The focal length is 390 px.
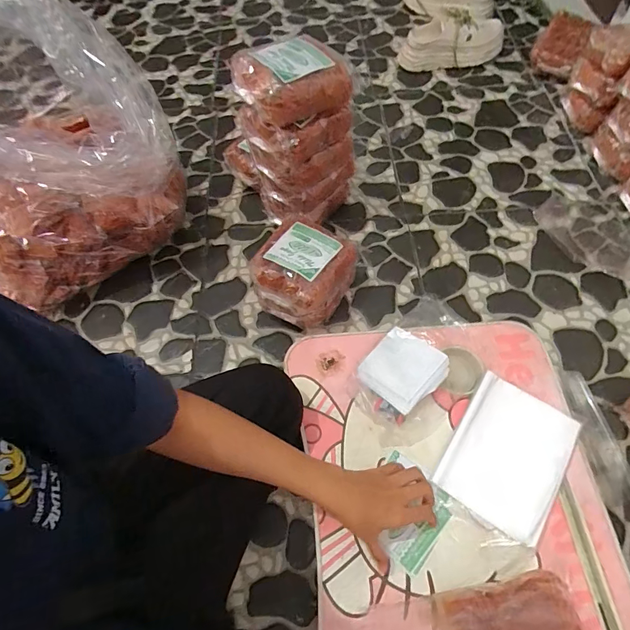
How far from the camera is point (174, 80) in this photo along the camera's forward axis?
36.65 inches

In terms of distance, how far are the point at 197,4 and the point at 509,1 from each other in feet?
2.760

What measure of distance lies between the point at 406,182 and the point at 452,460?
55.3 cm

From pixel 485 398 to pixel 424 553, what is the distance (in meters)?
0.215

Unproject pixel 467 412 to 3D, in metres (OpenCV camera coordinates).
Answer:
(0.212, 0.135, 0.548)

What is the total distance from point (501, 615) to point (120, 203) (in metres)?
0.723

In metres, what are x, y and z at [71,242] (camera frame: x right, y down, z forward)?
(-0.373, -0.112, 0.604)

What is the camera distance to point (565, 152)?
2.690 feet

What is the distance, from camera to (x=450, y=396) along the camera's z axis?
0.561 m

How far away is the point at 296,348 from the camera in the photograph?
23.85 inches

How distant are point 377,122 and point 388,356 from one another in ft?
1.933

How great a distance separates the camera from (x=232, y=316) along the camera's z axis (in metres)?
0.687

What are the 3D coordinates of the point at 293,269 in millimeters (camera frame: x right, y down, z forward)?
(-32, -67, 583)

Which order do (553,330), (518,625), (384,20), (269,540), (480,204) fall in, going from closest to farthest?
1. (518,625)
2. (269,540)
3. (553,330)
4. (480,204)
5. (384,20)

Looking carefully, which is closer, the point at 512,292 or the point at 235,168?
the point at 512,292

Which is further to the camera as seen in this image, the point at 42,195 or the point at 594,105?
the point at 594,105

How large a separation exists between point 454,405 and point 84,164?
23.97 inches

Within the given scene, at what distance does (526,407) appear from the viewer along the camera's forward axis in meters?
0.538

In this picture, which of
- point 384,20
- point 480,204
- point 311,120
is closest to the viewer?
point 311,120

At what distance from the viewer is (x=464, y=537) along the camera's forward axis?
0.473 m

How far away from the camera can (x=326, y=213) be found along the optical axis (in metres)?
0.755

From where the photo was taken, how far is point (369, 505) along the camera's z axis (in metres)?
0.416

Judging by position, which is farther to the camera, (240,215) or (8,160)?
(240,215)
